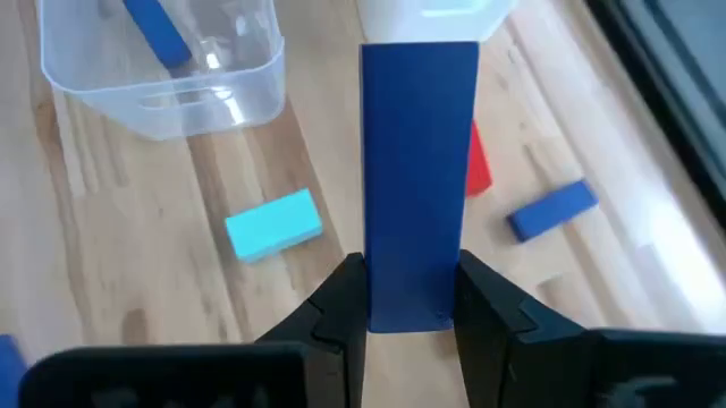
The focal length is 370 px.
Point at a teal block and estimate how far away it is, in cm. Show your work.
Position in the image: (272, 222)
Edge pixels: (231, 243), (317, 210)
Apparent span = √((317 − 231)² + (243 − 210)²) = 92 px
True span ≈ 6.1 cm
Depth = focal length × true span / apparent span = 370 × 6.1 / 92 = 24.5 cm
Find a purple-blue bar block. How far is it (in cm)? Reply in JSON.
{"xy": [419, 170], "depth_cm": 8.8}
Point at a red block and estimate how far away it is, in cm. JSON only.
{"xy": [479, 164], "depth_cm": 28.2}
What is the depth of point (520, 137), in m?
0.326
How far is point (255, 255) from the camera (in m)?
0.253
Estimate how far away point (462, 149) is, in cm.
8.7
